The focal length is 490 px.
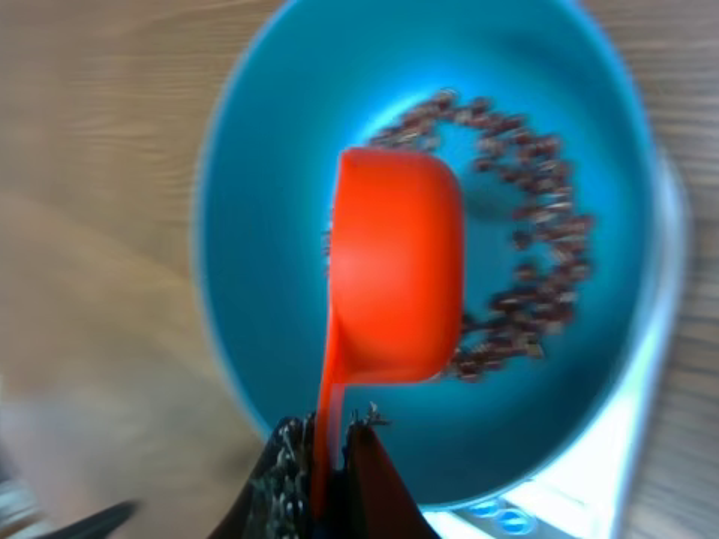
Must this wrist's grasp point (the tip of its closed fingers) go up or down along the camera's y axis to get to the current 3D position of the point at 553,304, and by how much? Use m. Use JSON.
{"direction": "up", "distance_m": 0.022}

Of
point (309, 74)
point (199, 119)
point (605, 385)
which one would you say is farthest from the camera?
point (199, 119)

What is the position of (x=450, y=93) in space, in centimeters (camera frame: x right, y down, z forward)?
(3.4, -6.7, 18.5)

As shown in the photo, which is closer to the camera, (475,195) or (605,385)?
(605,385)

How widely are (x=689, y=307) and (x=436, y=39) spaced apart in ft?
0.44

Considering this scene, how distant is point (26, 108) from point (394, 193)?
72.5 centimetres

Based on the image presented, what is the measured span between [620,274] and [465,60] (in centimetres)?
8.8

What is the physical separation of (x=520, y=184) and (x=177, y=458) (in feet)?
1.21

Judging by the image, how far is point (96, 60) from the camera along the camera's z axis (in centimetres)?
48.8

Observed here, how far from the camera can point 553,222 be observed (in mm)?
171

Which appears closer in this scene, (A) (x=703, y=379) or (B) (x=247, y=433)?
(A) (x=703, y=379)

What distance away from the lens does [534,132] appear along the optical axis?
17.2 cm

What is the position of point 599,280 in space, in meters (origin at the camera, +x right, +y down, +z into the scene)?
(0.079, 0.004, 0.162)

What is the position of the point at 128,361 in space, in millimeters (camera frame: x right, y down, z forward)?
(-224, 89, 460)

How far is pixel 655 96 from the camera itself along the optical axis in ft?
0.61

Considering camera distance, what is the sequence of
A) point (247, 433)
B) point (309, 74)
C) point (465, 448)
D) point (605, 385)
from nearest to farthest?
1. point (605, 385)
2. point (465, 448)
3. point (309, 74)
4. point (247, 433)

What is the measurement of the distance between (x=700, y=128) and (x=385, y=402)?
0.16 metres

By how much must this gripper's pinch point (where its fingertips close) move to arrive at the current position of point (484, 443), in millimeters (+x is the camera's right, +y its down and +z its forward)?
(45, 23, 67)

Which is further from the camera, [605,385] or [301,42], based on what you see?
[301,42]

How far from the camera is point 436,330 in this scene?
0.10 meters

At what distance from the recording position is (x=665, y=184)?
0.545ft

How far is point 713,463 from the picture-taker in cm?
18.0

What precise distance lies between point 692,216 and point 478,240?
7.7 cm

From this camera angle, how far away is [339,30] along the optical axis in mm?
169

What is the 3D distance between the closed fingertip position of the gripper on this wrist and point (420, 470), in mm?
76

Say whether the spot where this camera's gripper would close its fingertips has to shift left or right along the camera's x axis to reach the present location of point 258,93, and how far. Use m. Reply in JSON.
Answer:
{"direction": "left", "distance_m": 0.035}

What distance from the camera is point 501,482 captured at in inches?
5.08
